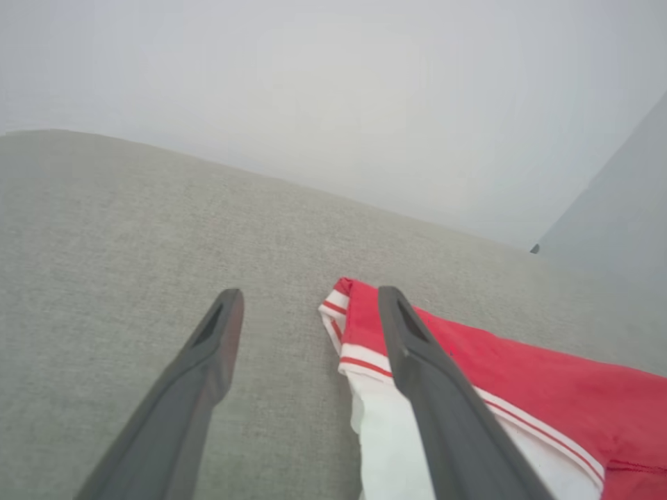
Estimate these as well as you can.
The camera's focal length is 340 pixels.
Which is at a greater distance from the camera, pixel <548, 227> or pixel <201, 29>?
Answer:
pixel <548, 227>
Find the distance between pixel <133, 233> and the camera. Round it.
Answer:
26cm
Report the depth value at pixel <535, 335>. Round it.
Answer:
31cm
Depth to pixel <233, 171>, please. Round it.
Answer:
40cm
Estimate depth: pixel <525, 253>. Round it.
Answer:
45cm
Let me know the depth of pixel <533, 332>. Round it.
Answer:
31cm
